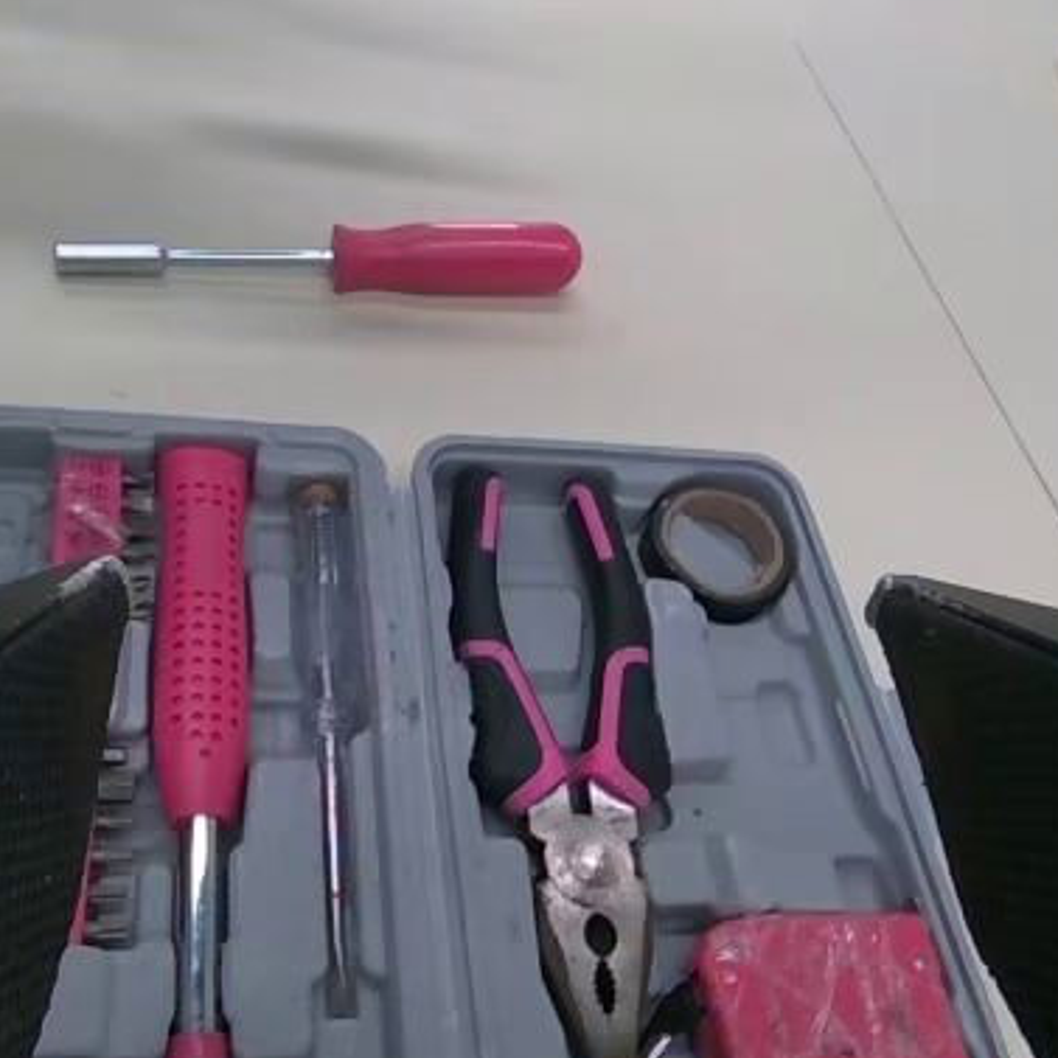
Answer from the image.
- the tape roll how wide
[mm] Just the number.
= 42
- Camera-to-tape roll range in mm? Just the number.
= 322
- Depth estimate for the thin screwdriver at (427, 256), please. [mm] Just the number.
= 361
